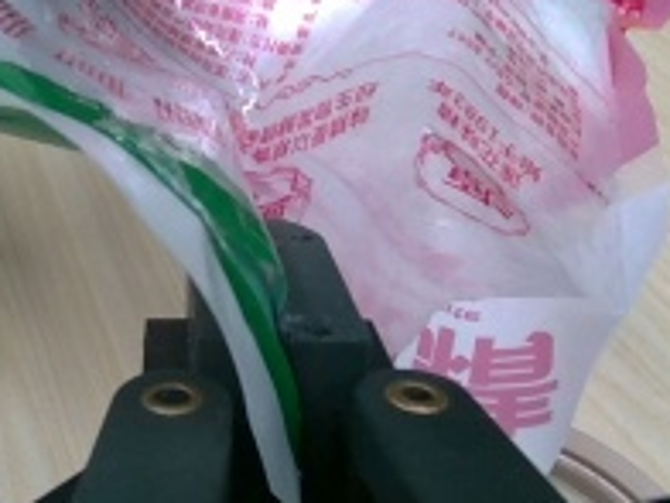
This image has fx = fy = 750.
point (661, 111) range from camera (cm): 35.7
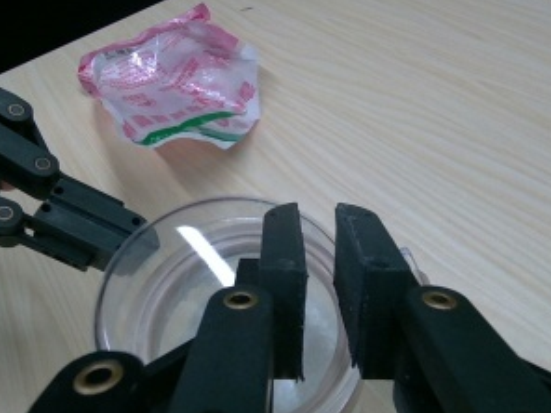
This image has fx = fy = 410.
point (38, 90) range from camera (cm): 41.9
